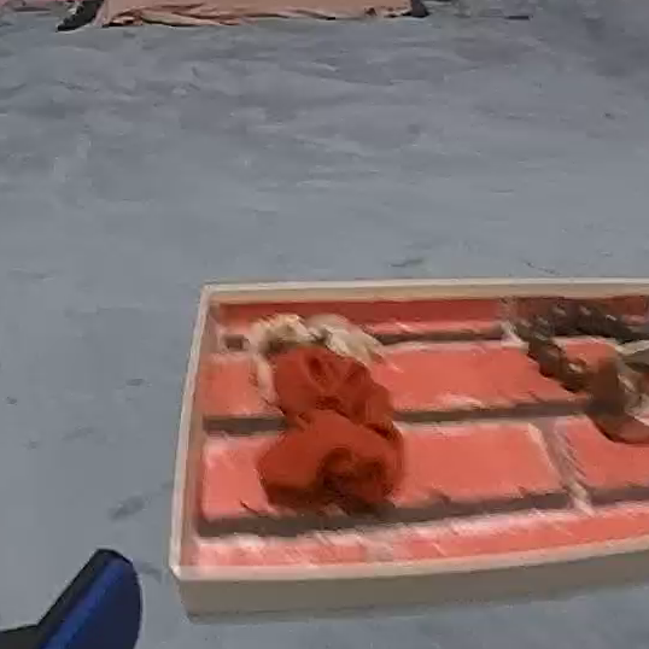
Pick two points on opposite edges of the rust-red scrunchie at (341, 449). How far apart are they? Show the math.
Physical size ≈ 8.2 cm
Edges: (329, 503), (332, 352)
Apparent size = √((332 − 329)² + (503 − 352)²) = 151 px
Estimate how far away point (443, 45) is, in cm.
124.4
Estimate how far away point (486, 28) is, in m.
1.386
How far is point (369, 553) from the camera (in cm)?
35.5
